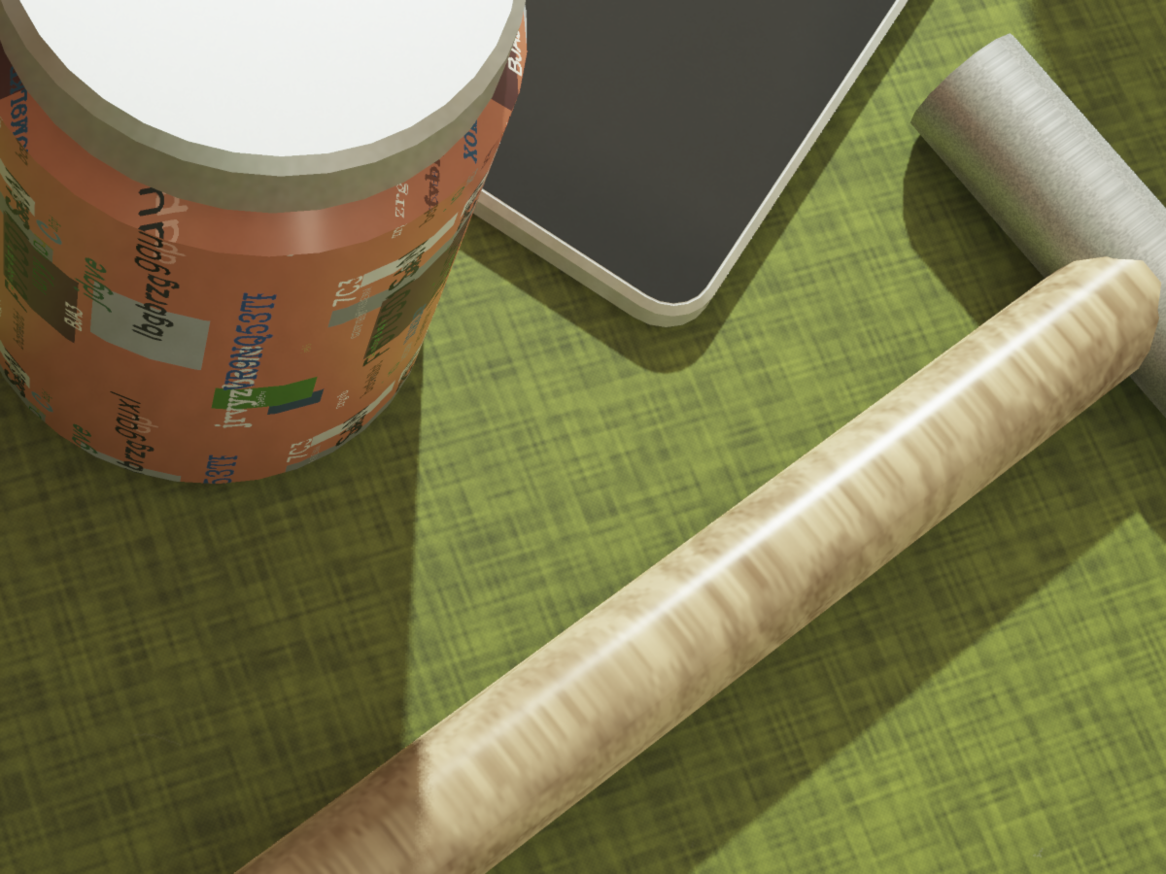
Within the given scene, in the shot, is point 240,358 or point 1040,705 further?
point 1040,705

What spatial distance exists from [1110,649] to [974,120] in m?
0.106

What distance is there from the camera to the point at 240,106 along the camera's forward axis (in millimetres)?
329

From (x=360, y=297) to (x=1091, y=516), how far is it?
0.171 m

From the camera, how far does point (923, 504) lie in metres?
0.437

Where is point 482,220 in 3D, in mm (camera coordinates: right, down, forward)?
(-19, -42, 464)

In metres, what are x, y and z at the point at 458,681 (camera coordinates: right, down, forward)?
(-0.022, 0.043, 0.428)

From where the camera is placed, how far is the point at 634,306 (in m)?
0.458

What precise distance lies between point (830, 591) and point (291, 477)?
99 mm

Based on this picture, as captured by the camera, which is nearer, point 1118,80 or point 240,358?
point 240,358

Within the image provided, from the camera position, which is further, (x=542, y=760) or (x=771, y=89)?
(x=771, y=89)

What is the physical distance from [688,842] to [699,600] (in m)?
0.045

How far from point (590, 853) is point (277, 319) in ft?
0.384

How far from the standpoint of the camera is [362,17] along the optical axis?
1.112 feet

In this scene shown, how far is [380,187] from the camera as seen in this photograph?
342mm

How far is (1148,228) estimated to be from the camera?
46.5 cm

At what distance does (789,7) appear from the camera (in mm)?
489

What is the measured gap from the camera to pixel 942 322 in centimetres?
47.8

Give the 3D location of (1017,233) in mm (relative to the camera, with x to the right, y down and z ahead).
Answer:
(86, -40, 476)

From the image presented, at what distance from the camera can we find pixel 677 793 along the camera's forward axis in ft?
1.407

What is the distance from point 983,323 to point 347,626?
0.448 feet

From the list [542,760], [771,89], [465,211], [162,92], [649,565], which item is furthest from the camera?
[771,89]

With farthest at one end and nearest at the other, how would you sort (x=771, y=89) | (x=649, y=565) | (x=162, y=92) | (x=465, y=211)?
1. (x=771, y=89)
2. (x=649, y=565)
3. (x=465, y=211)
4. (x=162, y=92)
